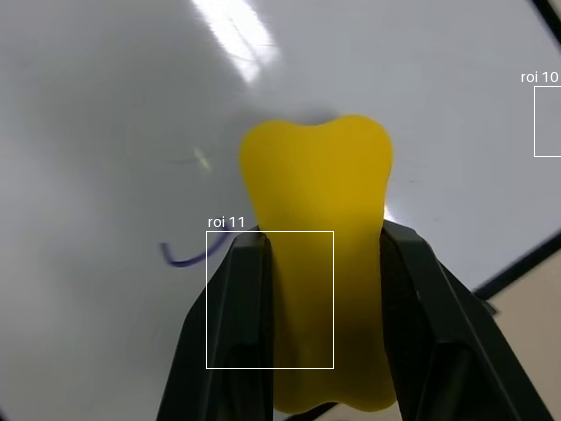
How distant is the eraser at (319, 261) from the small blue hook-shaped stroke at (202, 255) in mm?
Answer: 38
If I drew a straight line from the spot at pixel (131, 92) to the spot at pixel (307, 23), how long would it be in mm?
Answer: 52
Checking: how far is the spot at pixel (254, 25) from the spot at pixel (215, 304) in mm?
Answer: 77
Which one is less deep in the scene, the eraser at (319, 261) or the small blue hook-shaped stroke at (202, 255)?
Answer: eraser
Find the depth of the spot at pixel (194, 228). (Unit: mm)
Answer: 109
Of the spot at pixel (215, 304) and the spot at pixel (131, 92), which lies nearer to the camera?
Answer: spot at pixel (215, 304)
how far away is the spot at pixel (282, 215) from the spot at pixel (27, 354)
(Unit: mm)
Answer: 86
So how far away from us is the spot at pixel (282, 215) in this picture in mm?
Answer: 86
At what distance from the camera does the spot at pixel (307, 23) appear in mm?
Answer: 105
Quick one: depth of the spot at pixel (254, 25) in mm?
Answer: 105
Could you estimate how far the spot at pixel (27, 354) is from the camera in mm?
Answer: 110
